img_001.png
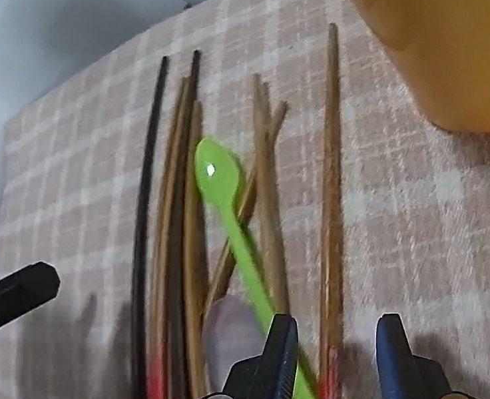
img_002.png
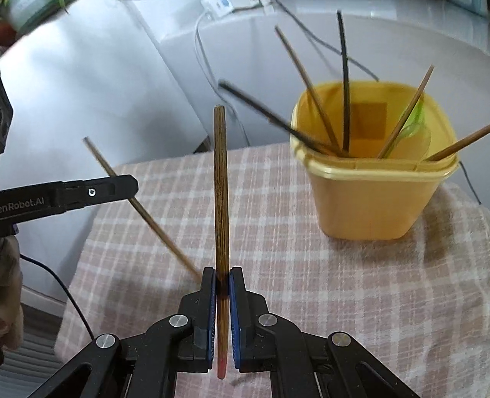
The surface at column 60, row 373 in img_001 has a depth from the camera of 245 mm.
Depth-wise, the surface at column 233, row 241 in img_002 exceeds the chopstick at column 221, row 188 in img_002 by 184 mm.
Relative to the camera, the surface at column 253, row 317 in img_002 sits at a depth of 79 mm.
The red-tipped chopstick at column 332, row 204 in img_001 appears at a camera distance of 165 mm.
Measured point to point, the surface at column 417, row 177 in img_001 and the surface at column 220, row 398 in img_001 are 115 mm apart.
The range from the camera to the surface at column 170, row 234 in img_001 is 211 mm.
